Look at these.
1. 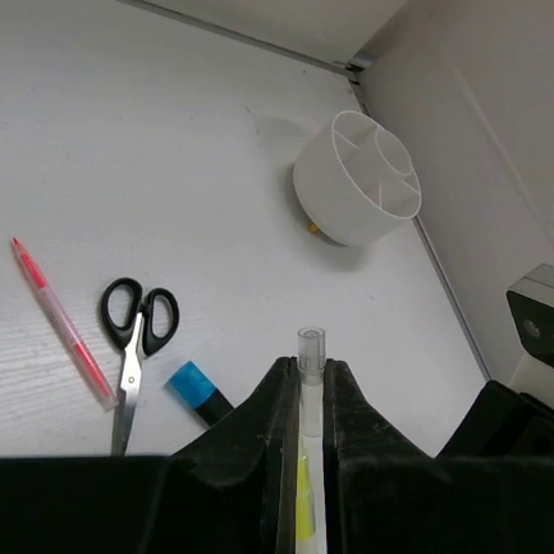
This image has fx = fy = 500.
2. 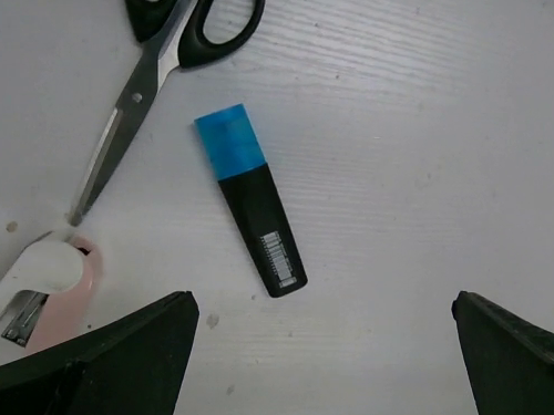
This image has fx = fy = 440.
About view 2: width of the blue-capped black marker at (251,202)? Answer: 1.0 in.
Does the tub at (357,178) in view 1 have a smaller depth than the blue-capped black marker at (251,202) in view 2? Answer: No.
